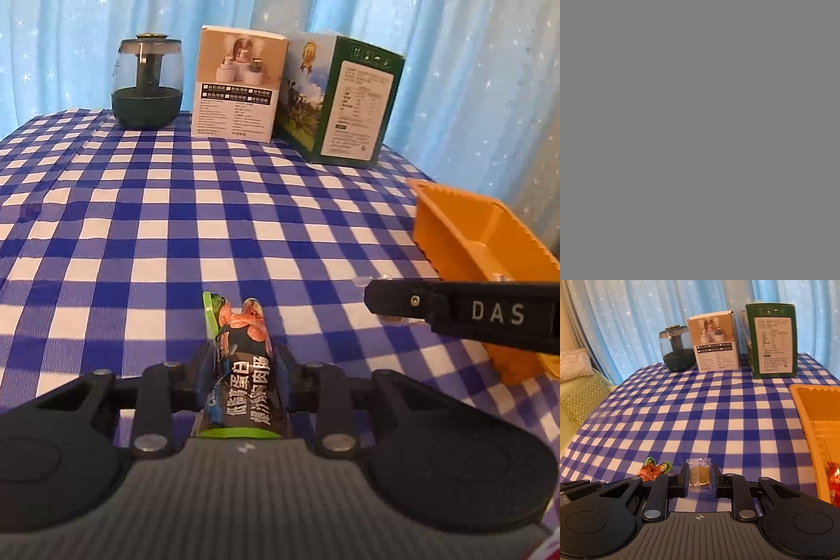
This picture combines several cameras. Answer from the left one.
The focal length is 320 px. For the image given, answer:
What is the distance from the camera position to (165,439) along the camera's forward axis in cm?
5.9

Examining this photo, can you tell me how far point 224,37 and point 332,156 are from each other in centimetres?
24.9

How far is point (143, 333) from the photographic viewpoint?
0.20 meters

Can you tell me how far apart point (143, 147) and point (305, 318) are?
1.154ft

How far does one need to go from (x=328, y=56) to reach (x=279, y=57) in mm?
89

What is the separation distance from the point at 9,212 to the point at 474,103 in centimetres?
101.7

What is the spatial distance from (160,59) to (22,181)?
30.3cm

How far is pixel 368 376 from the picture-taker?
0.709ft

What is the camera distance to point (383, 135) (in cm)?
46.6

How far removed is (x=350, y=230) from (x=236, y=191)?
0.444ft

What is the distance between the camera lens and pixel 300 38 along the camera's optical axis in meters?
0.42

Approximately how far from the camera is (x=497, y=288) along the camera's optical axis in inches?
3.20

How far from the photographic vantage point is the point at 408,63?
663mm

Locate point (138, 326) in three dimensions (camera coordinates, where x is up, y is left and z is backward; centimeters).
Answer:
(-3.2, 9.5, -20.2)

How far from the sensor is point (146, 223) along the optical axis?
283mm

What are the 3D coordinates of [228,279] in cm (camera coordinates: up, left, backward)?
(0.1, 4.1, -25.5)

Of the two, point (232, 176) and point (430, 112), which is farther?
point (430, 112)

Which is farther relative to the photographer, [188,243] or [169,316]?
[188,243]

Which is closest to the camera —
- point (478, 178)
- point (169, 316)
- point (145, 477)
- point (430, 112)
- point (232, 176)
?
point (145, 477)

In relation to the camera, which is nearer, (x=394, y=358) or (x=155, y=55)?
(x=394, y=358)

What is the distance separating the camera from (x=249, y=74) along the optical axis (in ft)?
1.37

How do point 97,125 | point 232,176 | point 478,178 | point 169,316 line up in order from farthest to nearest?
point 478,178 → point 97,125 → point 232,176 → point 169,316

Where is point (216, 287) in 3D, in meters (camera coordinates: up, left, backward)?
(-0.006, 0.049, -0.245)
